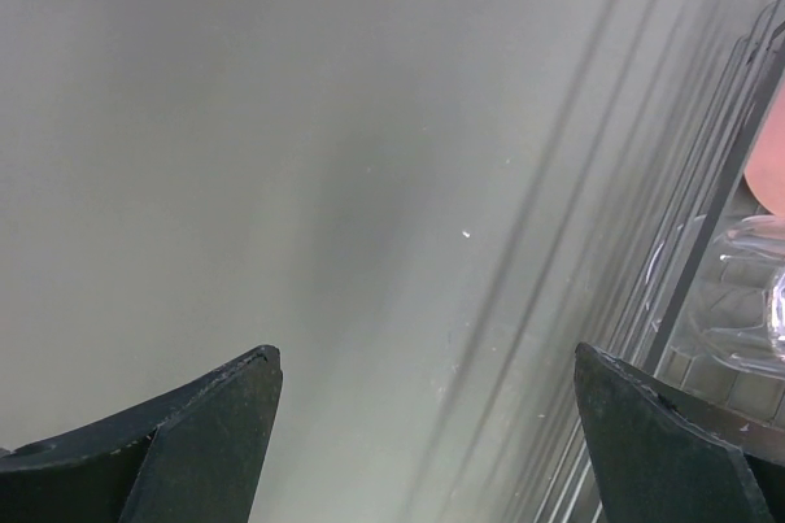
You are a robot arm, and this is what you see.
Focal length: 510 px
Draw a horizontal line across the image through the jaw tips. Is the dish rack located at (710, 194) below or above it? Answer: above
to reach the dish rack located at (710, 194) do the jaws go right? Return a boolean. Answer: true
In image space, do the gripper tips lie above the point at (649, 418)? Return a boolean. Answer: true
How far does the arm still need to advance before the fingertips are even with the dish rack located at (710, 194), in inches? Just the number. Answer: 6.2
